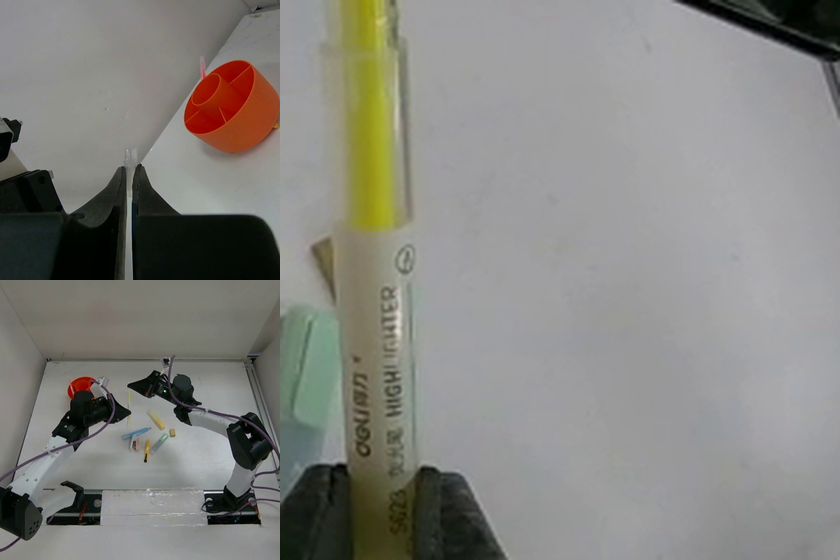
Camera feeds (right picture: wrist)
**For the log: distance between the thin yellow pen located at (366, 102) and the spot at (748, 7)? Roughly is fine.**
58 mm

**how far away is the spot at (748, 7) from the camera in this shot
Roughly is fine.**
153 mm

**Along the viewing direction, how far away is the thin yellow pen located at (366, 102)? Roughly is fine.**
121 mm

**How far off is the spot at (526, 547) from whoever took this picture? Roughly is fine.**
468 mm

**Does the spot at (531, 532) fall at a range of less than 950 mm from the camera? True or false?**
True

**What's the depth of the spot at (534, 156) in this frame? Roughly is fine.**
524 mm

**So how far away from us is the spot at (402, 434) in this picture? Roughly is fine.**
134 mm

